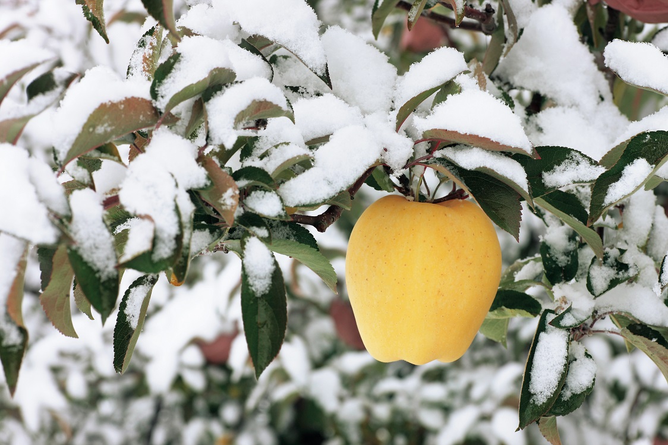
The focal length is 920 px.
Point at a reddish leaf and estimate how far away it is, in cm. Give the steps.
Location: (112, 124)
Edge pixels: (63, 162), (151, 103)
Size in the image = sqrt((151 - 63)**2 + (162 - 103)**2) = 106 px
Real size ~ 4.8 cm
Depth = focal length * real size / size in the image = 920 * 4.8 / 106 = 41.7 cm
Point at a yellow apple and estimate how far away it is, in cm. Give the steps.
Location: (421, 278)
Edge pixels: (403, 358), (439, 203)
Size in the image = sqrt((439 - 403)**2 + (358 - 203)**2) = 159 px
Real size ~ 8.8 cm
Depth = focal length * real size / size in the image = 920 * 8.8 / 159 = 50.9 cm
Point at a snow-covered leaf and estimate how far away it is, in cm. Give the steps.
Location: (262, 303)
Edge pixels: (257, 237), (258, 376)
Size in the image = sqrt((258 - 257)**2 + (376 - 237)**2) = 139 px
Real size ~ 6.6 cm
Depth = focal length * real size / size in the image = 920 * 6.6 / 139 = 43.7 cm
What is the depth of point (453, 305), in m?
0.50
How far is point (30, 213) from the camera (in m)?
0.38
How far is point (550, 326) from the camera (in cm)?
52.9
